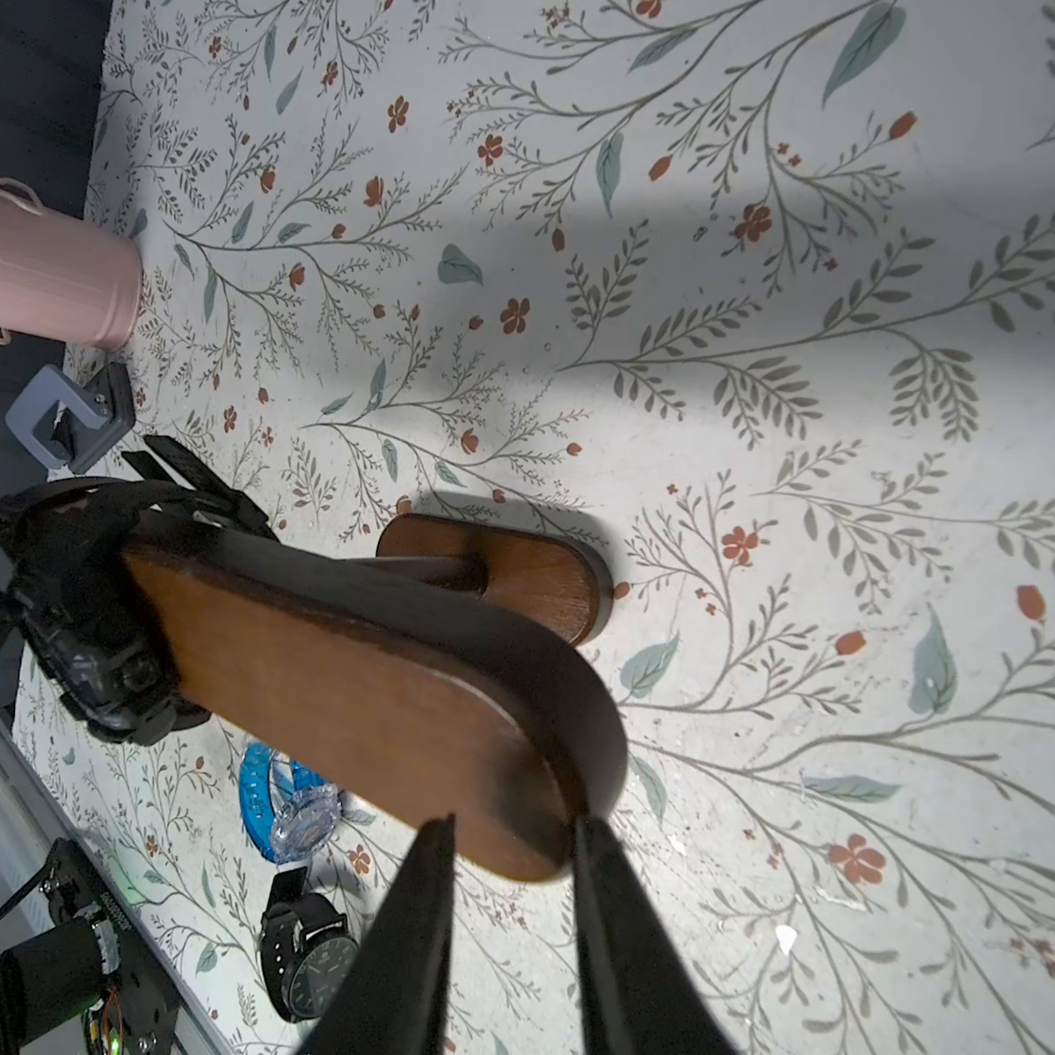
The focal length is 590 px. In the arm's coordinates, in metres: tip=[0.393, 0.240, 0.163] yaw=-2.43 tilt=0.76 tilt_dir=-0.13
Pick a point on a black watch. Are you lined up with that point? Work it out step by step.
Black watch: at (307, 950)
Where the gripper would land if lowered vertically: (534, 845)
Error right in the image ≈ -0.213 m
Error up in the image ≈ -0.143 m
Image right, in the arm's axes = (cos(yaw), sin(yaw)) = (cos(-2.43), sin(-2.43)) = (-0.757, -0.653)
Image up, in the arm's axes = (-sin(yaw), cos(yaw)) = (0.653, -0.757)
Move = error right * image right + error up * image up = -0.213 * (-0.757, -0.653) + (-0.143) * (0.653, -0.757) = (0.068, 0.247) m
Goal = tip + move = (0.393, 0.240) + (0.068, 0.247) = (0.461, 0.487) m
Length of the move = sqrt(0.068^2 + 0.247^2) = 0.256 m
Lined up (within 0.02 m)? 0.256 >= 0.02, so no
